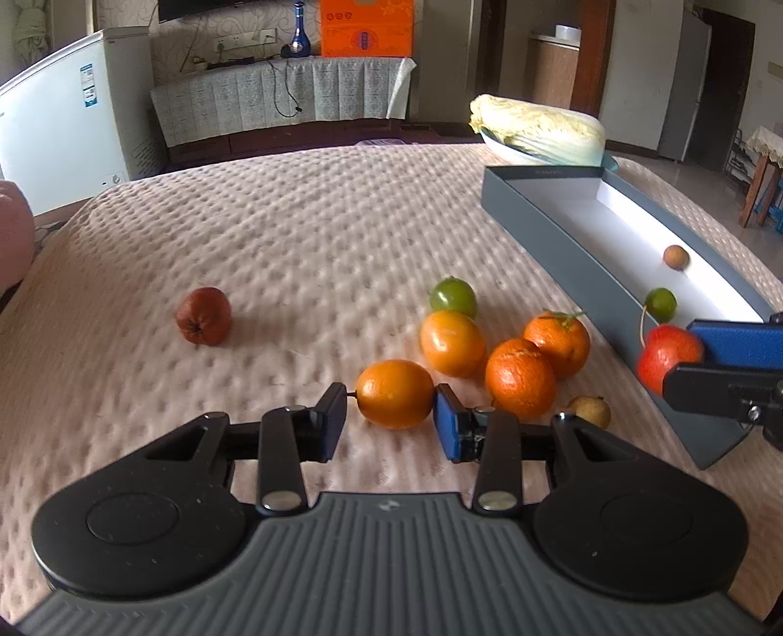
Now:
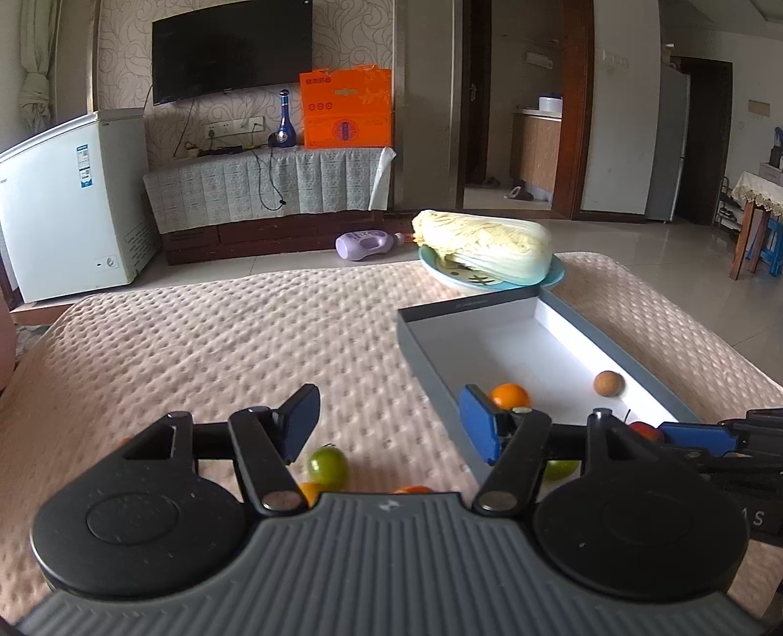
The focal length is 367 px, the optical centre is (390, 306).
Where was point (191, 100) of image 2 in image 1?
[199, 15]
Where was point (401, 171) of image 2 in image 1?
[417, 84]
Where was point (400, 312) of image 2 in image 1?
[488, 169]
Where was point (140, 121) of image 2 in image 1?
[145, 38]
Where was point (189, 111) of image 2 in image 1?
[196, 27]
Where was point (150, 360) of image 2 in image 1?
[204, 224]
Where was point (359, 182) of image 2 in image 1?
[377, 90]
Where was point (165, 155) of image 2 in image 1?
[171, 71]
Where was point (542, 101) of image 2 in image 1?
[559, 29]
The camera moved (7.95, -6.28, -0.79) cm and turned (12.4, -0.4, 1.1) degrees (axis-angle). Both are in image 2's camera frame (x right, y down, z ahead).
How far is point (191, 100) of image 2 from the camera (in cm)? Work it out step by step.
Match in image 1: (199, 15)
Lens distortion: too large to triangulate
Estimated depth ≈ 156.0 cm
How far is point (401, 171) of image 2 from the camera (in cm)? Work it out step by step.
Match in image 1: (417, 84)
Lens distortion: too large to triangulate
Estimated depth ≈ 200.0 cm
